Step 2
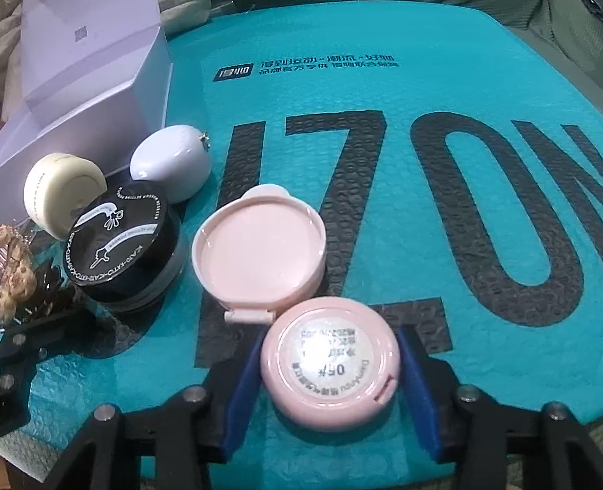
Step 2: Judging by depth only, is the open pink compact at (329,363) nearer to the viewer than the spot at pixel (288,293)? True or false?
True
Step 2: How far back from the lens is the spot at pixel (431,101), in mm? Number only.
227
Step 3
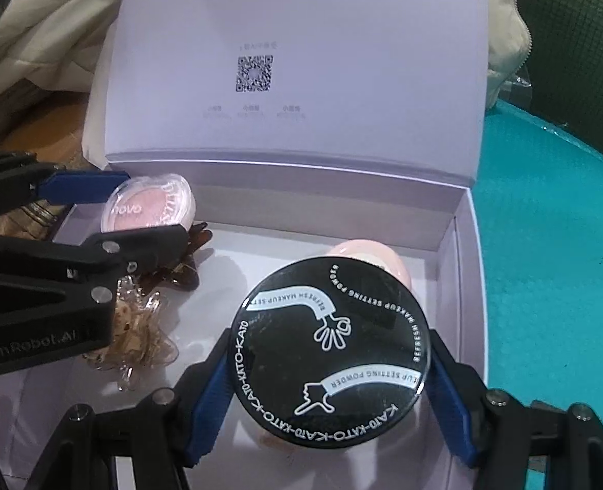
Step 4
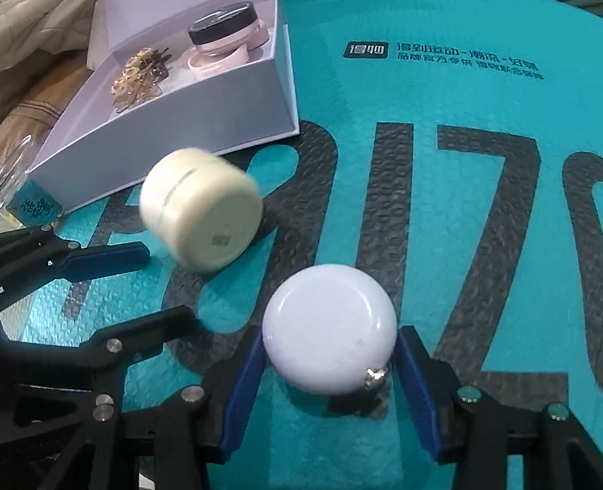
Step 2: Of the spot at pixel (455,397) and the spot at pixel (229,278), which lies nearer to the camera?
spot at pixel (455,397)
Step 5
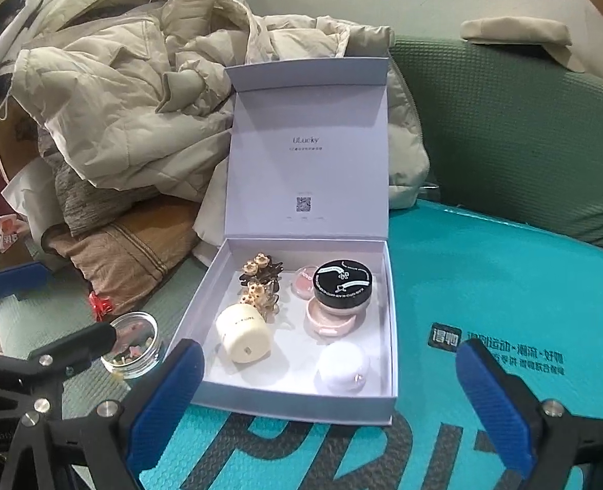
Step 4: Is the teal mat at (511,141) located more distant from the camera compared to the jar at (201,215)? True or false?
True
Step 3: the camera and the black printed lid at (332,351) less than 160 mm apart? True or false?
True
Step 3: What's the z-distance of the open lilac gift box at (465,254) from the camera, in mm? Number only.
125
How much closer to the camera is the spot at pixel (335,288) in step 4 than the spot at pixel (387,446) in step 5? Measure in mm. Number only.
136
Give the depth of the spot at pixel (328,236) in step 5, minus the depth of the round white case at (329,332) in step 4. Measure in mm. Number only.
316
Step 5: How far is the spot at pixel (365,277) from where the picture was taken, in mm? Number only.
357
